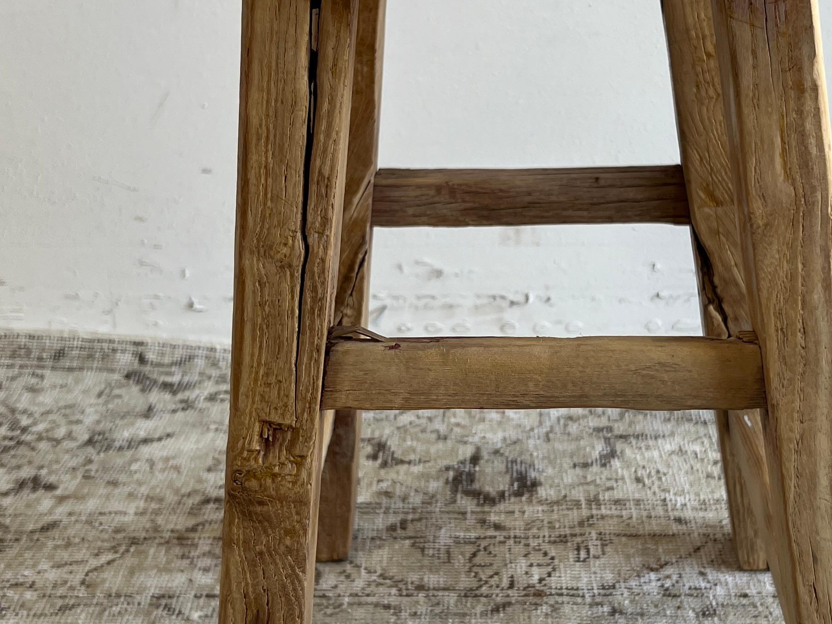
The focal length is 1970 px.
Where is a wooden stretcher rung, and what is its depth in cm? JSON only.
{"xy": [544, 374], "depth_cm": 89.8}
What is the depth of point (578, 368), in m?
0.899
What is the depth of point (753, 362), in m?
0.893
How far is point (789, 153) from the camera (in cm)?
86.2
